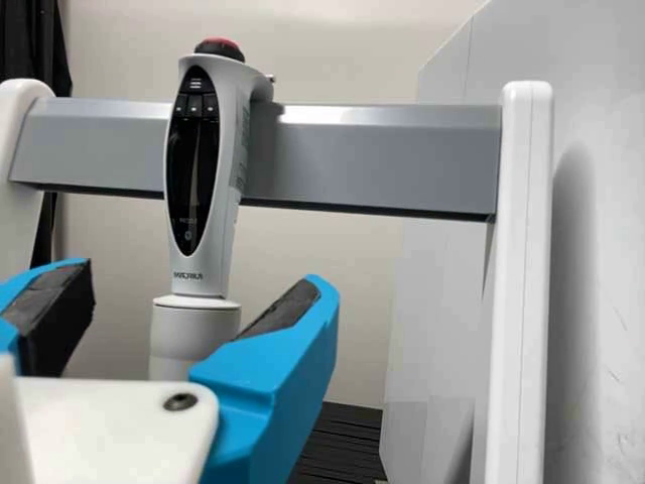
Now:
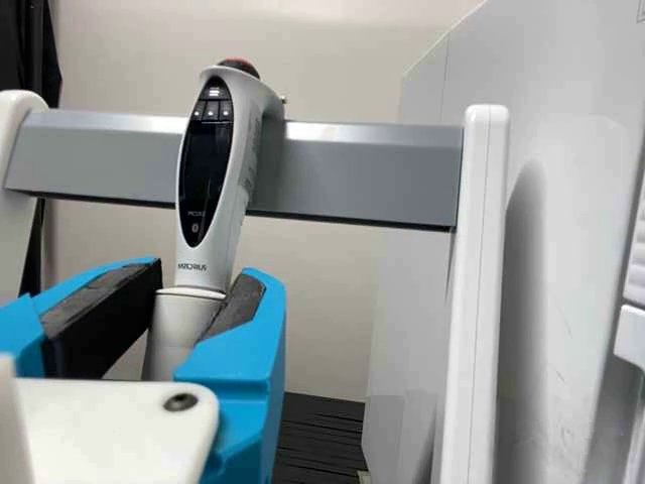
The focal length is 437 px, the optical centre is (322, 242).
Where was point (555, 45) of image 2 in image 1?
[600, 17]
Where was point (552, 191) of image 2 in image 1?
[601, 174]
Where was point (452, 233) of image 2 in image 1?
[489, 222]
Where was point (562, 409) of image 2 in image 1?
[619, 415]
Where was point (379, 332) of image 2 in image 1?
[397, 335]
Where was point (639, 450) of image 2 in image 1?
out of view
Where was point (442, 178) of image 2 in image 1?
[479, 162]
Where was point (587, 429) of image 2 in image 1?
out of view
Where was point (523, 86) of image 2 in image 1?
[562, 64]
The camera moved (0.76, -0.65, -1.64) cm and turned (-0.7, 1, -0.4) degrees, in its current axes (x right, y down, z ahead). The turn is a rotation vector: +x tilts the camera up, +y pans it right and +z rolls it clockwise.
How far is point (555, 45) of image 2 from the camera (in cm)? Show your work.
Match in image 1: (600, 17)
Lens distortion: small
Without the rotation = (600, 17) rotated by (0.7, -1, 0.4) degrees = (593, 15)
Disparity in x = 593 − 555 = 38 px
Pixels from centre = 593 − 322 = 271 px
Depth = (focal length × move right − pixels from centre × move ahead) ÷ disparity = (437 × 0.76 − 271 × (-1.64)) ÷ 38 = (332.12 − (-444.44)) ÷ 38 = 776.56 ÷ 38 = 20.4 cm
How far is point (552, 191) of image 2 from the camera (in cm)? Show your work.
Match in image 1: (601, 174)
Lens distortion: small
Without the rotation = (601, 174) rotated by (0.7, -1, 0.4) degrees = (591, 171)
Disparity in x = 591 − 552 = 39 px
Pixels from centre = 591 − 322 = 269 px
Depth = (focal length × move right − pixels from centre × move ahead) ÷ disparity = (437 × 0.76 − 269 × (-1.64)) ÷ 39 = (332.12 − (-441.16)) ÷ 39 = 773.28 ÷ 39 = 19.8 cm
